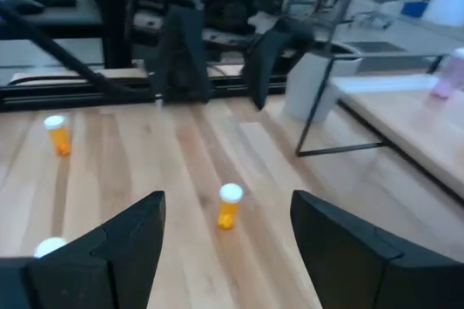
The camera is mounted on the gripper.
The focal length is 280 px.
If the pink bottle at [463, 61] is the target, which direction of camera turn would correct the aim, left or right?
right

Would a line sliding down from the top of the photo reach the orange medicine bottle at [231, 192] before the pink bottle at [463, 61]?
no

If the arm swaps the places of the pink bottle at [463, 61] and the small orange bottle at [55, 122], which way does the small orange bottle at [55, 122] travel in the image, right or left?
right

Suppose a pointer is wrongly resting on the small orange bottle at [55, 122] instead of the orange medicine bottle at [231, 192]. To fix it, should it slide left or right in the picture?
right

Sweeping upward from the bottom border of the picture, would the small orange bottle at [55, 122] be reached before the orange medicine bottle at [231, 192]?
no

